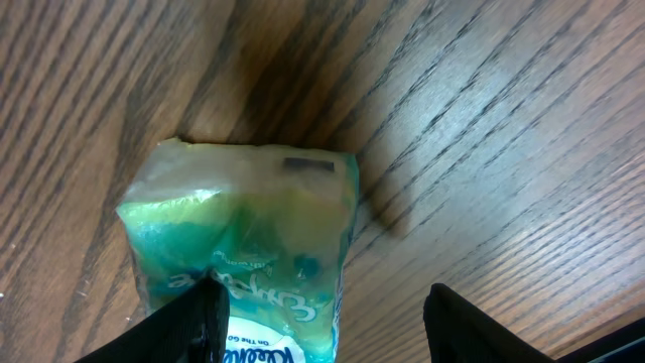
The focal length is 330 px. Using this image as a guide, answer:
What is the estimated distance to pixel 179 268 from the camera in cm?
7.9

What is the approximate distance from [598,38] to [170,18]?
0.098 meters

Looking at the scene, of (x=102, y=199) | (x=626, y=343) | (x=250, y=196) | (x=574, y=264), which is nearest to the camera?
(x=250, y=196)

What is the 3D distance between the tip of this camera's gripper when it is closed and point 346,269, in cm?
2.1

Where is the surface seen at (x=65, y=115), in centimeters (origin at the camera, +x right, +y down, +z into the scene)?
(-6.4, -1.7, 8.0)

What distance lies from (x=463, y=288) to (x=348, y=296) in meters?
0.043

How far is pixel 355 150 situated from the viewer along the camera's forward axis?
89 mm

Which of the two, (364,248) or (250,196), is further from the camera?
(364,248)

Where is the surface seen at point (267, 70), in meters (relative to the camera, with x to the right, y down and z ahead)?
(-0.013, -0.026, 0.077)

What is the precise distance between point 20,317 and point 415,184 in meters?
0.148

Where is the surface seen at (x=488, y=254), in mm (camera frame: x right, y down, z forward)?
(57, 25, 113)

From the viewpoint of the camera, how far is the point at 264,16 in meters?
0.071

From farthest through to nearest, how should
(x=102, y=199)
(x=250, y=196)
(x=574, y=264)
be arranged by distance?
(x=574, y=264) > (x=102, y=199) > (x=250, y=196)

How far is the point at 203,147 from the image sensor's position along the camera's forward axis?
0.084 m

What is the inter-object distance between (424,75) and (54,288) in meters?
0.137

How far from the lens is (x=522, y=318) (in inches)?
5.26

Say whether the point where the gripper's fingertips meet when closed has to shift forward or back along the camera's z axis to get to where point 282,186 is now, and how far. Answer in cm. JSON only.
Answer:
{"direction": "back", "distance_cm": 2.1}

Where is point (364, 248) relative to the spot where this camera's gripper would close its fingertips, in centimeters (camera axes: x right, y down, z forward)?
(1.5, -1.2, 1.3)

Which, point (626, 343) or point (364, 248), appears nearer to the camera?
point (364, 248)

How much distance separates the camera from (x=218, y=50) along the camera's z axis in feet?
0.243

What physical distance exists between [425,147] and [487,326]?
0.046 meters

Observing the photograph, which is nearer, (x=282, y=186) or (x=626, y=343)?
(x=282, y=186)

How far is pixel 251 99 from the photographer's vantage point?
0.080 meters

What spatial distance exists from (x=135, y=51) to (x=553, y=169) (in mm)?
115

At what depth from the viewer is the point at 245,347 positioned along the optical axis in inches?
3.78

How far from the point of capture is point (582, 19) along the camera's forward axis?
74 millimetres

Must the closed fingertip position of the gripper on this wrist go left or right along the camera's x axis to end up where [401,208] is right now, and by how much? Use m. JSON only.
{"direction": "right", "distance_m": 0.025}
